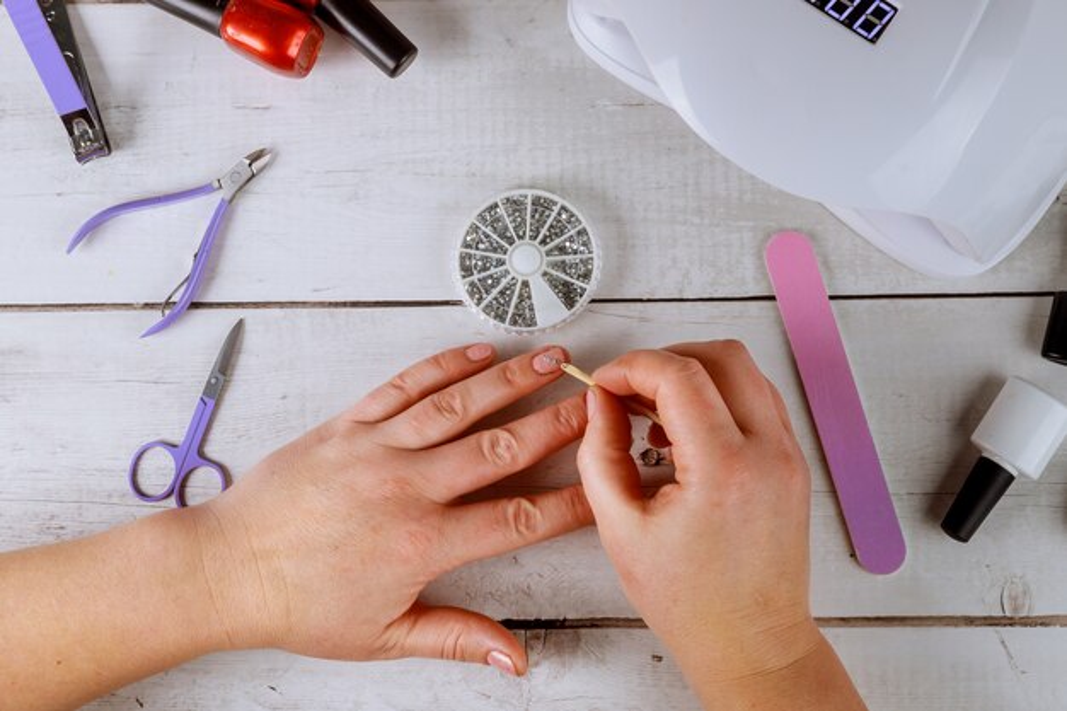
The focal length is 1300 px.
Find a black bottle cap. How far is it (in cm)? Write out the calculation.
Position in the image: (977, 498)
Opposite edges: (951, 536), (999, 466)
Size in the image = √((999 - 951)² + (536 - 466)²) = 85 px
Physical size ≈ 3.7 cm
Distance from the camera = focal length × physical size / size in the image = 1300 × 3.7 / 85 = 56.6 cm
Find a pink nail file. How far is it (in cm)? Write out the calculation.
Position in the image: (836, 403)
Opposite edges: (781, 232), (887, 573)
Size in the image = √((887 - 781)² + (573 - 232)²) = 357 px
Physical size ≈ 16.2 cm
Distance from the camera = focal length × physical size / size in the image = 1300 × 16.2 / 357 = 59.0 cm
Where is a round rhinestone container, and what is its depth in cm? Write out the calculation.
Position in the image: (527, 261)
Opposite edges: (459, 278), (597, 246)
Size in the image = √((597 - 459)² + (278 - 246)²) = 142 px
Physical size ≈ 6.4 cm
Distance from the camera = focal length × physical size / size in the image = 1300 × 6.4 / 142 = 58.6 cm
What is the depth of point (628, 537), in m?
0.513
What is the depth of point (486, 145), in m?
0.601
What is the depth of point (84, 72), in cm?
59.5
